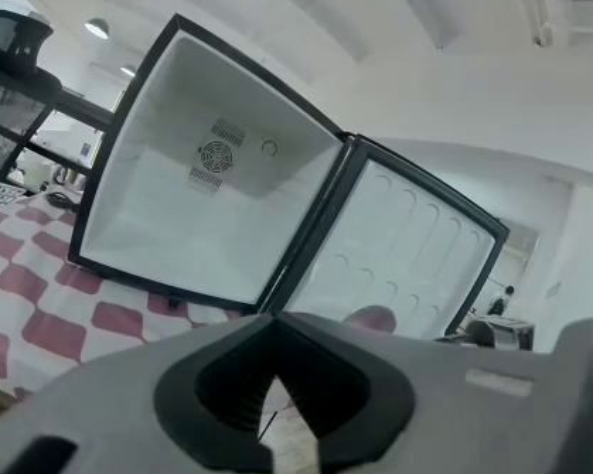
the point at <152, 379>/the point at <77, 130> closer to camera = point at <152, 379>
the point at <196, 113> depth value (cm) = 44.7
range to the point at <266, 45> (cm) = 290.8
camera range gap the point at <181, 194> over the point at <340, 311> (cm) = 6.9
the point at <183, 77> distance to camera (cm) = 33.4
